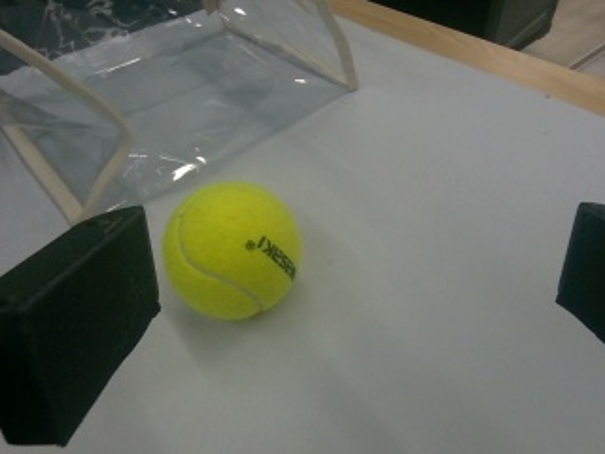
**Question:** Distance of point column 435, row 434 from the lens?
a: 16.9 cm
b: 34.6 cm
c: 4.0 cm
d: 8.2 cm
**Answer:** a

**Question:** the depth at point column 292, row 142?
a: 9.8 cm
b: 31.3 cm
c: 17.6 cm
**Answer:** b

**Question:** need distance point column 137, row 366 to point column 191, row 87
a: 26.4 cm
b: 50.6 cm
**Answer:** a

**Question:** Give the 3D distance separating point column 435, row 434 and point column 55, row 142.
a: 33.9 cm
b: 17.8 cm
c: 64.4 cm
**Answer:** a

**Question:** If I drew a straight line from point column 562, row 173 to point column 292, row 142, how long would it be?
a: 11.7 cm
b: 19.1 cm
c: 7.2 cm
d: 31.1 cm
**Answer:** b

